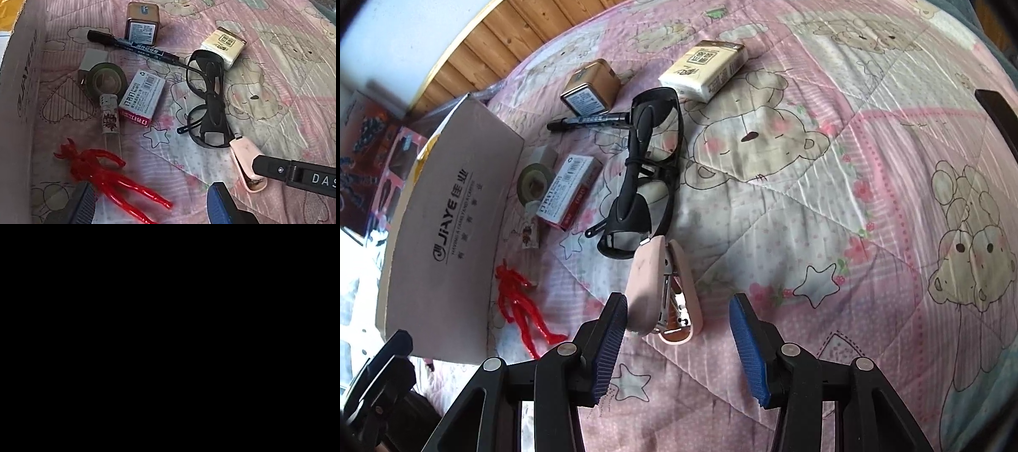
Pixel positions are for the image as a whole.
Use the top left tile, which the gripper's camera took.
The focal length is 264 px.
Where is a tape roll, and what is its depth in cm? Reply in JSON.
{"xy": [106, 81], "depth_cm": 30.4}
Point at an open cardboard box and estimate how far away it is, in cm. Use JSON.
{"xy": [9, 102], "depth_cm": 15.6}
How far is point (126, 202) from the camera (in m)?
0.22
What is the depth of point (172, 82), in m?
0.34
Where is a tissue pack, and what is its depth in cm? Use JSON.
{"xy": [226, 45], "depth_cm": 38.0}
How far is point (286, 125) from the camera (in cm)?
33.7
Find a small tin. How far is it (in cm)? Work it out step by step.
Position in the image: (143, 23)
Edge pixels: (125, 22), (159, 26)
Span in pixels = √((159 - 125)² + (26 - 22)²) = 34 px
Physical span ≈ 4.6 cm
Distance = focal length · physical span / span in pixels = 264 · 4.6 / 34 = 35.7 cm
